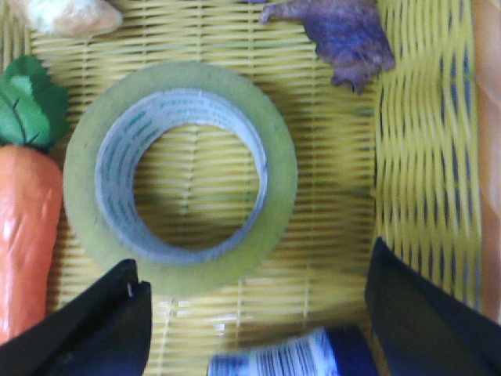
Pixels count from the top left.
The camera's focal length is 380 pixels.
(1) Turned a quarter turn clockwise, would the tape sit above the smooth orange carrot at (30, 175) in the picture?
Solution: no
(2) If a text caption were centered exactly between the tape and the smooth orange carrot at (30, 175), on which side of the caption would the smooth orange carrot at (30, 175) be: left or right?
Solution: left
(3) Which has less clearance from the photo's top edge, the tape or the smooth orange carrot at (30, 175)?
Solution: the tape
